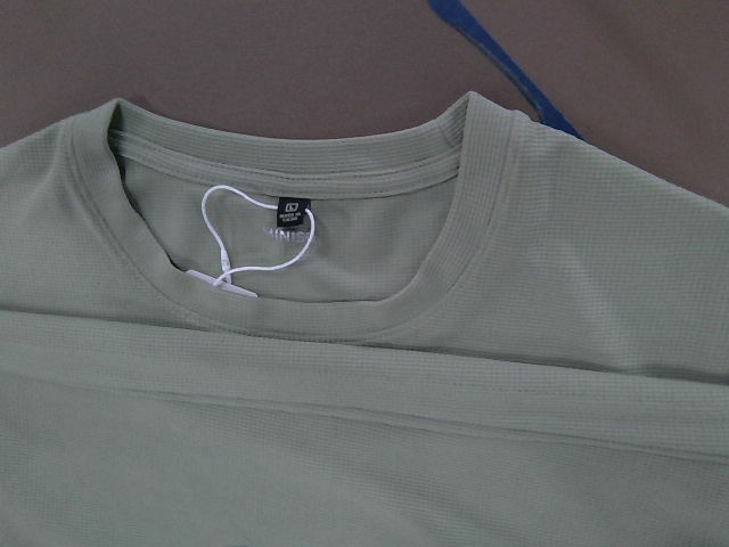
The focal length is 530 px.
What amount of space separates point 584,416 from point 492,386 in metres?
0.046

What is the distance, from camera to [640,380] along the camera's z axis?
24.5cm

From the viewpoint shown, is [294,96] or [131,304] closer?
[294,96]

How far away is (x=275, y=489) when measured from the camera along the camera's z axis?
29.4cm

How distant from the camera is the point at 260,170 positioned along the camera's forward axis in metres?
0.248

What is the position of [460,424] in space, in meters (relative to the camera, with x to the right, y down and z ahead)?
(0.048, 0.077, 0.266)

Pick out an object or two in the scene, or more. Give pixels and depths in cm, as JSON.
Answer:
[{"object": "black neck label", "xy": [293, 211], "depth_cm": 24.8}]

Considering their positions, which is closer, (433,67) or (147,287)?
(433,67)

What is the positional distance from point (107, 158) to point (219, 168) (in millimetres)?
56

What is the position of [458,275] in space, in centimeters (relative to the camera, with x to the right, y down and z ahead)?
(4.4, 0.2, 24.8)

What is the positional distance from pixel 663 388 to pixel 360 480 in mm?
157

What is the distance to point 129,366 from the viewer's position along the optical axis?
0.942ft

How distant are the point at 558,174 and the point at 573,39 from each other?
55 mm

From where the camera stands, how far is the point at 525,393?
257 mm

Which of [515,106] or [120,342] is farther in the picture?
[120,342]

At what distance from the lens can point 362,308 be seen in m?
0.259

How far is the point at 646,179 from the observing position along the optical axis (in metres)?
0.224

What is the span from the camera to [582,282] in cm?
24.0
